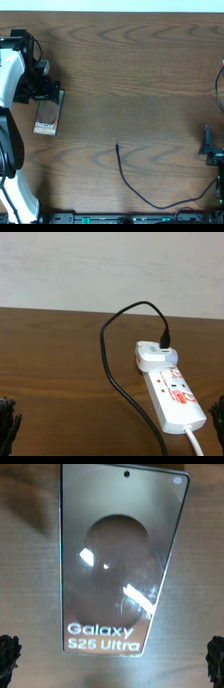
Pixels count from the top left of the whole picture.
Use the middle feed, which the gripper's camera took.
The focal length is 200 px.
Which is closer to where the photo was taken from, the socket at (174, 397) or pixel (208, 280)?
The socket at (174, 397).
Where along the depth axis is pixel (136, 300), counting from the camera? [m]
0.615 meters.
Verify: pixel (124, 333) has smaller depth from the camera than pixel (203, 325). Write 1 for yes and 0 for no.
1
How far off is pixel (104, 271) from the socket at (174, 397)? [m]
0.398 meters.
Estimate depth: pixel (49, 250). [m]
0.518 meters.
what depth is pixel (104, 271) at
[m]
0.560 meters.
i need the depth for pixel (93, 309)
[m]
0.616 meters.
